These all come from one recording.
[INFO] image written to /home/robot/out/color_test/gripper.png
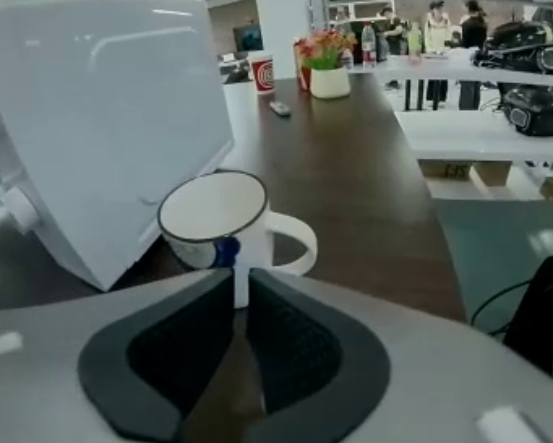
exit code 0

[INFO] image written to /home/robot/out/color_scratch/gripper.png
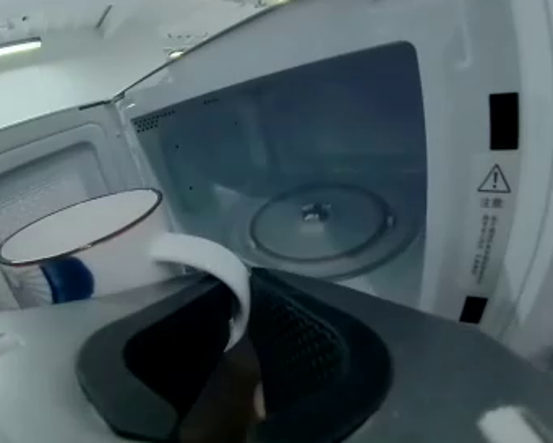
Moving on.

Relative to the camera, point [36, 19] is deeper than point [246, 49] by 47.3in.
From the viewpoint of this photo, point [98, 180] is 8.6in away.
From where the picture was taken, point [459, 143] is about 3.3in away.
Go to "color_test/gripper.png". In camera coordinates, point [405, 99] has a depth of 114.8in.
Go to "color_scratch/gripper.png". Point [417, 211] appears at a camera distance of 9.9in.
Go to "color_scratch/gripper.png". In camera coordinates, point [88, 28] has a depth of 79.7in.
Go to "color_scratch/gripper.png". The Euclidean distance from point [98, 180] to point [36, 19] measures 131.6in.
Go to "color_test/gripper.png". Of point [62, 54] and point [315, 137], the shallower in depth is point [62, 54].
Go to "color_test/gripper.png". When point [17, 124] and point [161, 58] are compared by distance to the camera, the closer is point [17, 124].
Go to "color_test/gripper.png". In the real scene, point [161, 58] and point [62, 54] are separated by 4.3in, point to point.
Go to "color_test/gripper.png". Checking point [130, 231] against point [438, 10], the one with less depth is point [130, 231].
